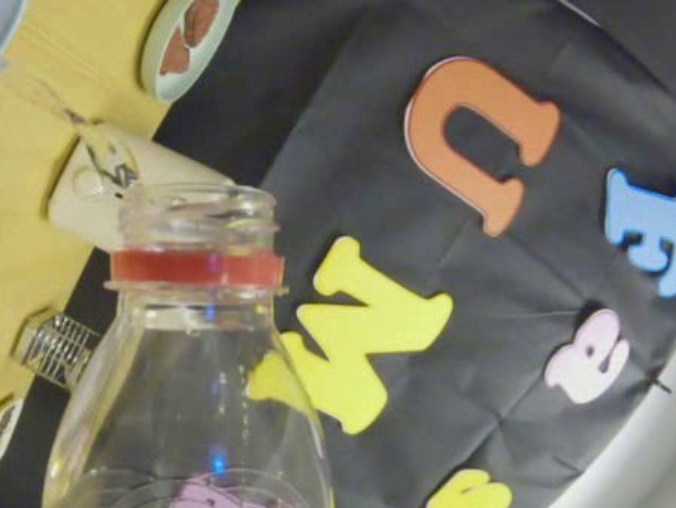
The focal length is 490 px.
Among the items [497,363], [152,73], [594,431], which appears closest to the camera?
[152,73]

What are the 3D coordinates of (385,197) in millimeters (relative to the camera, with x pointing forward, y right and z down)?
(843, 86, -111)

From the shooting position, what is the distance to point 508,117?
0.87 meters

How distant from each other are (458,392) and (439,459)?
0.20 metres

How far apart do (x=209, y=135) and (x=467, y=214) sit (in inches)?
18.75

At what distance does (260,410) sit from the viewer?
81mm

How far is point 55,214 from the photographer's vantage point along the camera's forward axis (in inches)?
16.10

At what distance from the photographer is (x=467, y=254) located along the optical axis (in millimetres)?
905

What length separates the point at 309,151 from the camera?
0.80 m

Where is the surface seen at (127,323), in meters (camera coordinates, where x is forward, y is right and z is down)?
(0.083, -0.038, 0.014)

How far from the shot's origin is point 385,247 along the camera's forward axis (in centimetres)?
86.2

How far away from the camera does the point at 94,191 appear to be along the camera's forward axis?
0.41 meters

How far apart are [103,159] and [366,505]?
1007 millimetres

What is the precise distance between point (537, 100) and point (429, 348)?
0.60 m

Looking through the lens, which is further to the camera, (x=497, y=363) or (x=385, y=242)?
(x=497, y=363)

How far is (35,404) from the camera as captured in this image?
78.4cm

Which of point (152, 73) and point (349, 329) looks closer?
point (152, 73)

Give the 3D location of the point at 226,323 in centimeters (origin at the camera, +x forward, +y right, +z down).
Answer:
(8.5, -2.0, 1.4)

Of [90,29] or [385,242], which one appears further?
[385,242]

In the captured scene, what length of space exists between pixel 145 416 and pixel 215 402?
0.01 m

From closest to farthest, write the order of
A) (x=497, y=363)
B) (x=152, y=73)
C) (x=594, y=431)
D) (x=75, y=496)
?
(x=75, y=496) → (x=152, y=73) → (x=497, y=363) → (x=594, y=431)

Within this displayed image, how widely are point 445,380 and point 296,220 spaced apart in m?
0.47

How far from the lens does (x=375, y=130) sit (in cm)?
81.5
